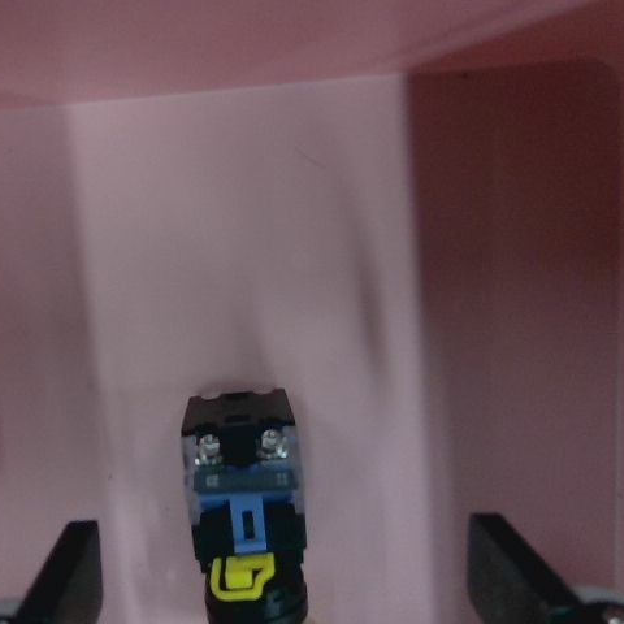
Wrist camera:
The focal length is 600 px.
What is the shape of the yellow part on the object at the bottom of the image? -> The yellow part is a squarish, hooked loop around a smaller block.
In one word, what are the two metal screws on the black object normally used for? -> Fastening
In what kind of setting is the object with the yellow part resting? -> Inside a pinkish bin or box
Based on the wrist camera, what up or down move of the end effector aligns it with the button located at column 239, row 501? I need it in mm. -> up by 11
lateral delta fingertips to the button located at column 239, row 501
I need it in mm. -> left by 11
